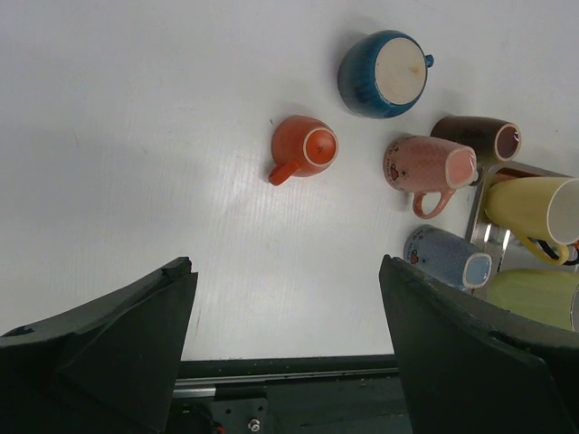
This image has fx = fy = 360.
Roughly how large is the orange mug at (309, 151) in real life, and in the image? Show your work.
Actual span ≈ 6.9 cm
Endpoints: (272, 149), (337, 154)
Span in the image = √((337 − 272)² + (154 − 149)²) = 65 px
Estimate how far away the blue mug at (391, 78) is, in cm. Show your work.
Actual span ≈ 8.6 cm
Endpoints: (345, 56), (421, 93)
Span in the image = √((421 − 345)² + (93 − 56)²) = 85 px
Depth = focal length × actual span ÷ span in the image = 360 × 8.6 ÷ 85 = 36.4 cm
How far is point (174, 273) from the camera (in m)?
0.12
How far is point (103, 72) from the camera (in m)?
0.31
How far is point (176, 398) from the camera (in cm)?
39.8
